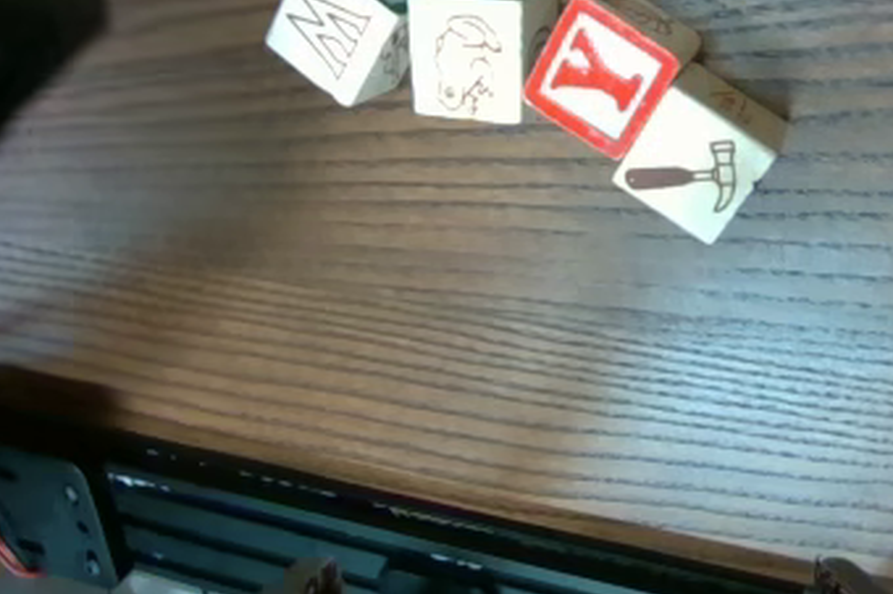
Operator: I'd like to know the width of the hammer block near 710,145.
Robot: Maybe 1.2 inches.
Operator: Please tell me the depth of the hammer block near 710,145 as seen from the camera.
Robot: 8.0 inches.
